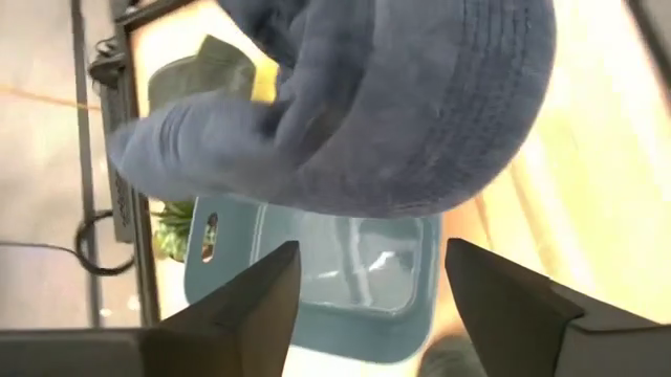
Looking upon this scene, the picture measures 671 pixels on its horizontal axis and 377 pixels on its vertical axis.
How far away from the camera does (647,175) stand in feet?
1.253

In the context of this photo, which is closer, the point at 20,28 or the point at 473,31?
the point at 473,31

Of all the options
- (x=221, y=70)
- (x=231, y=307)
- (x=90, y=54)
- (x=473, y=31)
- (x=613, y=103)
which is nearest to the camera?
(x=231, y=307)

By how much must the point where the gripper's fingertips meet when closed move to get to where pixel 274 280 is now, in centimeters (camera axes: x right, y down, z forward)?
(-2.5, 0.1, -3.1)

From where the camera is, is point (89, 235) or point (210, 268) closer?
point (210, 268)

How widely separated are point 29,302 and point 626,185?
2.452 metres

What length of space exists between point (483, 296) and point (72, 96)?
248.1 cm

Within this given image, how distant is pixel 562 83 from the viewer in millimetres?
421

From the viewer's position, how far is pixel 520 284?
0.234 feet

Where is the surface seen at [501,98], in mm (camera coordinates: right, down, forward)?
(66, -38, 137)

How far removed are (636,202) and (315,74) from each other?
0.431 meters

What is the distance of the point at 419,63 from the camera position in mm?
132

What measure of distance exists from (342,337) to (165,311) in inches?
12.13

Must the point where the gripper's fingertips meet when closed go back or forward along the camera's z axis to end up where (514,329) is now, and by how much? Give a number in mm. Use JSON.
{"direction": "back", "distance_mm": 38}

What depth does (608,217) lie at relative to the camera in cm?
38.6

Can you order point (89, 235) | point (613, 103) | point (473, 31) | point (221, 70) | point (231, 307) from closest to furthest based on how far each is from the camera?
point (231, 307) < point (473, 31) < point (613, 103) < point (221, 70) < point (89, 235)

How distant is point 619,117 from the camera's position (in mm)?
398

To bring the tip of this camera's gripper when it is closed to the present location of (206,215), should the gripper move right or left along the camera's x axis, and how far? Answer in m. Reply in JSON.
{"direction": "left", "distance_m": 0.169}

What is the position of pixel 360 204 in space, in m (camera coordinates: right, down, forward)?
(0.011, 0.006, 0.172)

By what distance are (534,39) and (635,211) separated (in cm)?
37.2

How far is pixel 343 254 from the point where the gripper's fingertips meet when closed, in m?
0.354

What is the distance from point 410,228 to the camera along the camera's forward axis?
440 millimetres

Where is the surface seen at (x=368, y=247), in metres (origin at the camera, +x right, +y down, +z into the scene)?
(0.040, 0.073, 0.451)

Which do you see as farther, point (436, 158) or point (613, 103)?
point (613, 103)

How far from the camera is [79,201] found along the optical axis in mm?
1783

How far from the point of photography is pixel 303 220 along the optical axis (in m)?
0.481

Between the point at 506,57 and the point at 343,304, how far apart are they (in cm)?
37.7
